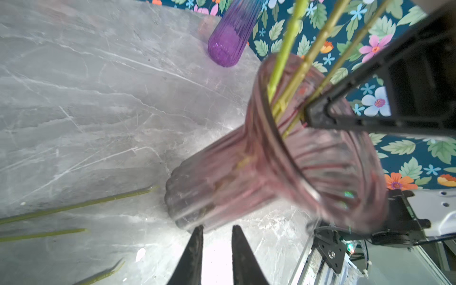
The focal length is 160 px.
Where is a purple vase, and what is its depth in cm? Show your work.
Location: (228, 39)
Endpoints: (219, 22), (249, 36)
Size in pixels = √((249 - 219)² + (36 - 22)²) = 33 px
True size ≈ 9.3 cm
Distance = focal length × true size / size in pixels = 160 × 9.3 / 33 = 45.1 cm
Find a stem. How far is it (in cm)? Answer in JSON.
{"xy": [138, 192], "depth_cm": 23.2}
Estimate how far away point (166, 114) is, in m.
0.320
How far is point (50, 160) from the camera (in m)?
0.201
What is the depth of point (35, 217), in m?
0.173
